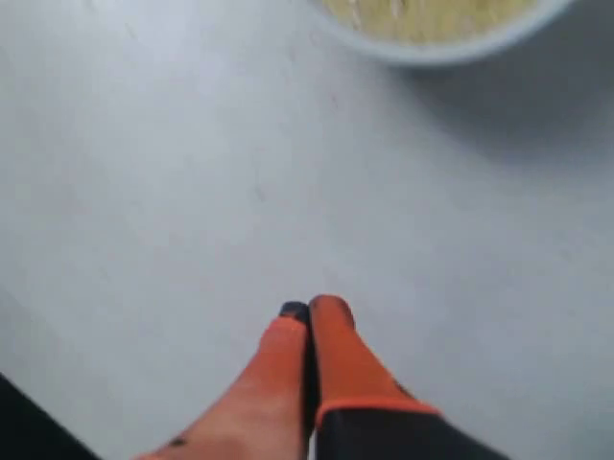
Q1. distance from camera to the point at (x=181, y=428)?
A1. Around 25.4cm

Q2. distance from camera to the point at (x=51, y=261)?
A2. Around 26.7cm

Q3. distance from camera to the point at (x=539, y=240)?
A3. Around 20.6cm

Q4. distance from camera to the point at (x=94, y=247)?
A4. Around 26.0cm

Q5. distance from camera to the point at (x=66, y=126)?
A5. Around 25.7cm

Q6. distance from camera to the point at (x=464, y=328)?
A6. Around 21.4cm

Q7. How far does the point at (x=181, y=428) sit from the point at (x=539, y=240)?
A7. Around 20.2cm

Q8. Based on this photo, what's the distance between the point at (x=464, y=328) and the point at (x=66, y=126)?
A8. Around 22.7cm

